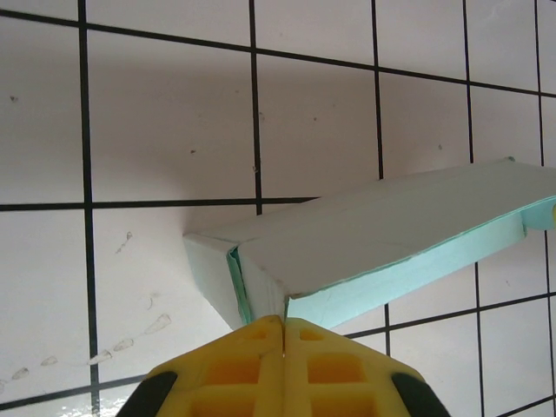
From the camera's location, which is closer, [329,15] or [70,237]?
[70,237]

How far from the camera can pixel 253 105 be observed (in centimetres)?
22.6

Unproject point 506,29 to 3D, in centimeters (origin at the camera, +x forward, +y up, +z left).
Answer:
(32.2, 17.1, -21.7)

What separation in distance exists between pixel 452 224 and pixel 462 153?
20.2cm

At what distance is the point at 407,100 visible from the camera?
10.83 inches

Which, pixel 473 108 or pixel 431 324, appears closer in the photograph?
pixel 431 324

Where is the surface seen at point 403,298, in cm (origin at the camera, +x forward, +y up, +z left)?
(26.8, -6.9, -10.0)

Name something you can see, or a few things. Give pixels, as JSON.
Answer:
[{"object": "box", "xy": [391, 234]}]

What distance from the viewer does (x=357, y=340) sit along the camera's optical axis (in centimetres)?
25.2

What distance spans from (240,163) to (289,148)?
1.46 inches

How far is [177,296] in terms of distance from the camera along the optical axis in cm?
20.5

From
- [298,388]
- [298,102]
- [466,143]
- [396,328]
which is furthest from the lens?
[466,143]

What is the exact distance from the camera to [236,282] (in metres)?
0.135

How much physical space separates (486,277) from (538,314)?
82 mm

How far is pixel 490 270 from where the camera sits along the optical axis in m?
0.306

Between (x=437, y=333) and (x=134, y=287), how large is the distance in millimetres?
237

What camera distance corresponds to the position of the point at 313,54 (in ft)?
0.798

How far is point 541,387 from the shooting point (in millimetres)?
327
